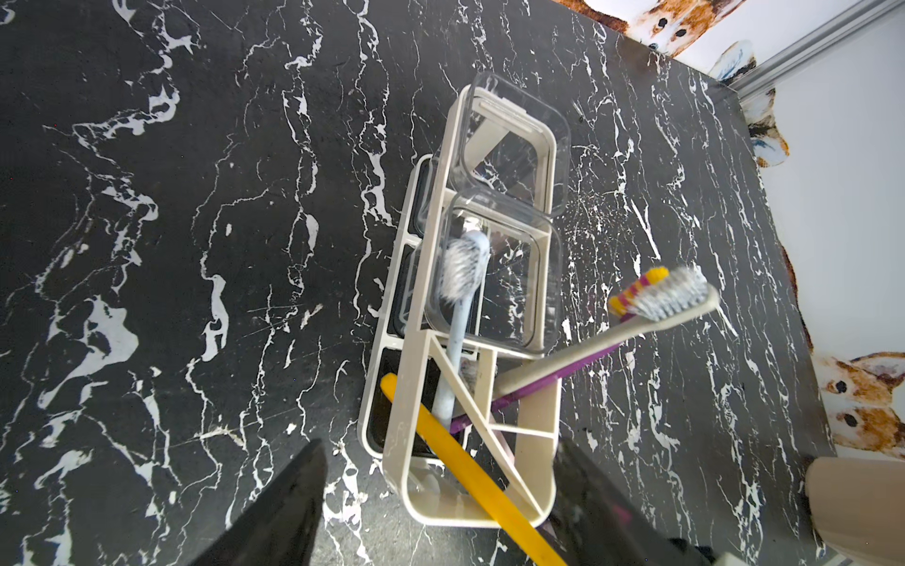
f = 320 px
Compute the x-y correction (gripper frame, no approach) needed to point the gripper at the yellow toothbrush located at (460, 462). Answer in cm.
Move 0.8 centimetres right and 5.6 centimetres down.

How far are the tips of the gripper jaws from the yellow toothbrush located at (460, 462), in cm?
The gap is 6.7 centimetres.

